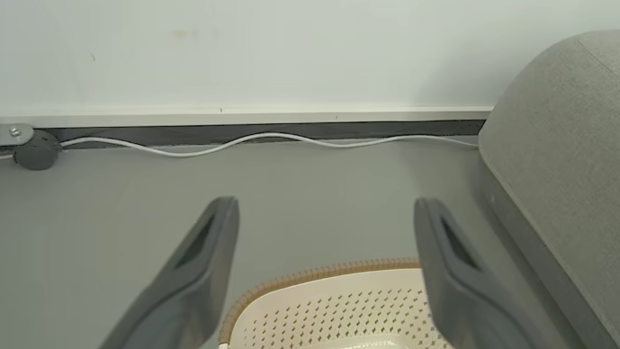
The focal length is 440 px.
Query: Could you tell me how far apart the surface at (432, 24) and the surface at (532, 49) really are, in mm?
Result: approx. 208 mm
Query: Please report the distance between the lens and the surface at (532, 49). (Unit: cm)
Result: approx. 72.8 cm
